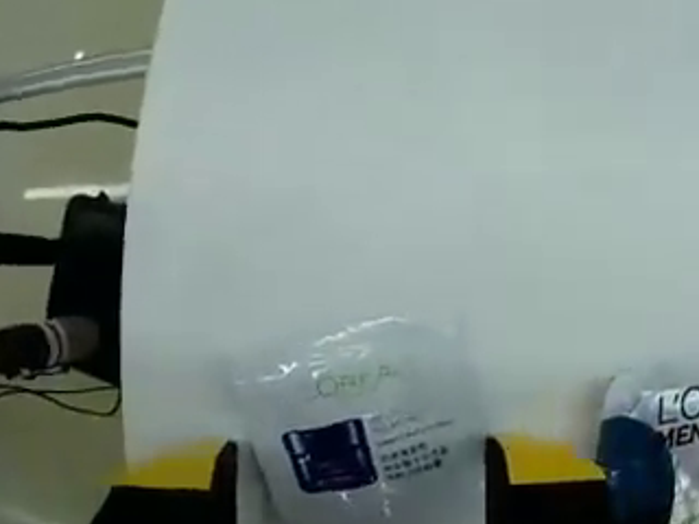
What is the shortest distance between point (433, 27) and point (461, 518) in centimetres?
14.4

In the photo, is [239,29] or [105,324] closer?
[239,29]

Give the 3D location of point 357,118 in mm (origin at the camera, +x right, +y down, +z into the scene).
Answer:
(2, -38, 119)

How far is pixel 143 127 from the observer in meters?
0.122

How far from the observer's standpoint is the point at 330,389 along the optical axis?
119mm

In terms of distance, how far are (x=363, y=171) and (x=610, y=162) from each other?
75mm

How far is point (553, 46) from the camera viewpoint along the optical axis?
0.121 meters

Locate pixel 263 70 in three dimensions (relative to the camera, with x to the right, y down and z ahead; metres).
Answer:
(-0.024, -0.053, 0.119)

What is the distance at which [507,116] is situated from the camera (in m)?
0.120

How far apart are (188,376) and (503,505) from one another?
87mm

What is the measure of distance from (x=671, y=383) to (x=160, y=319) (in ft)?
0.516

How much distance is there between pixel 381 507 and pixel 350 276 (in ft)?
0.220

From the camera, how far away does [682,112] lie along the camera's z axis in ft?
0.395

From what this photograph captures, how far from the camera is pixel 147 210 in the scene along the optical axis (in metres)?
0.121

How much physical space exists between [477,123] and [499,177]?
1.6 cm

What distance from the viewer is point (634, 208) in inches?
4.71

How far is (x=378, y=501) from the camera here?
0.118 metres

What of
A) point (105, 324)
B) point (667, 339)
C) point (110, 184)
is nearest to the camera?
point (667, 339)

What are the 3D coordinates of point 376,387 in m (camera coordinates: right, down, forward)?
(0.007, 0.033, 0.119)

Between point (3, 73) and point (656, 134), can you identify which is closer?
point (656, 134)

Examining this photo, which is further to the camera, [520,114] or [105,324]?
[105,324]

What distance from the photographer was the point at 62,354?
647mm

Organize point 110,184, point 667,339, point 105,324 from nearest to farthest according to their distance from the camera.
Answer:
point 667,339 < point 105,324 < point 110,184
